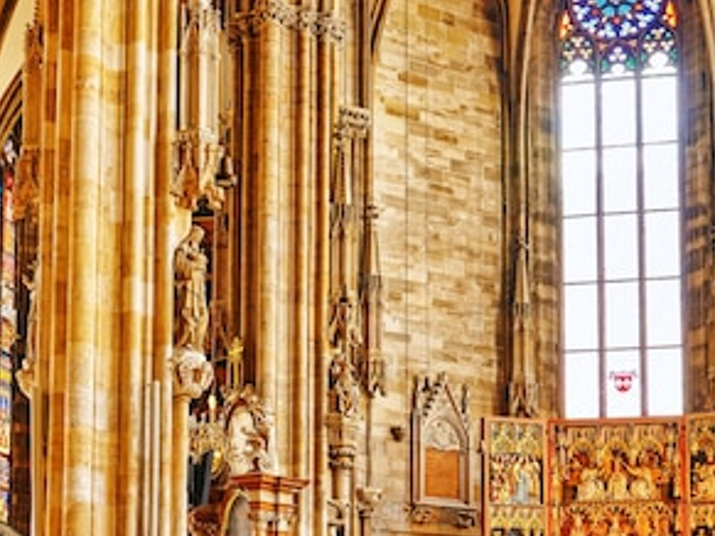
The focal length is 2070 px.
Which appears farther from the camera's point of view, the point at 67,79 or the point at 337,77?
the point at 337,77

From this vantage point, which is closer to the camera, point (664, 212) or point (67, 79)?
point (67, 79)

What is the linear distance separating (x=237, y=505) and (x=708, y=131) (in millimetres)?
12378

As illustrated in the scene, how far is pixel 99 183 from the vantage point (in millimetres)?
19803

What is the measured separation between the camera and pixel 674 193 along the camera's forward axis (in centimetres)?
3565

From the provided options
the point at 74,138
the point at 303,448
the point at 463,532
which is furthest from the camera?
the point at 463,532

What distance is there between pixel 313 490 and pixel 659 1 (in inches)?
506

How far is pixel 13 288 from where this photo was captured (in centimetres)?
3926

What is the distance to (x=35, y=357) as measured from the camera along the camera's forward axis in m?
19.8

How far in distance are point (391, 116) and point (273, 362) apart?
8.15 metres

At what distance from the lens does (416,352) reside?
34.1 m

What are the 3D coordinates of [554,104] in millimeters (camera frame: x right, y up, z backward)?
(3479, 2897, -36738)

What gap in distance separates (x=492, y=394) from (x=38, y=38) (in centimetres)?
1613

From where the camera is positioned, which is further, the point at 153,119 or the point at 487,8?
the point at 487,8

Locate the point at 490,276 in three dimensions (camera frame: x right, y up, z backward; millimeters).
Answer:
(2262, -144, -35478)

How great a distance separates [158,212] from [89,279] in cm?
132

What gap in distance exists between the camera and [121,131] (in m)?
20.1

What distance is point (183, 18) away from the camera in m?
22.6

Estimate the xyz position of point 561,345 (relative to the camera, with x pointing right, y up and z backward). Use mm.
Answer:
(3495, -1324, -35775)

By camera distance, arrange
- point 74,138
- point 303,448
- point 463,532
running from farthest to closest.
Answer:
point 463,532, point 303,448, point 74,138

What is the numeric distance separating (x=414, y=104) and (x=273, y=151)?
721 cm

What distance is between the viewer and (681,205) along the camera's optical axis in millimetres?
35442

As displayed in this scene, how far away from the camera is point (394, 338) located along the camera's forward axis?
33.9 metres
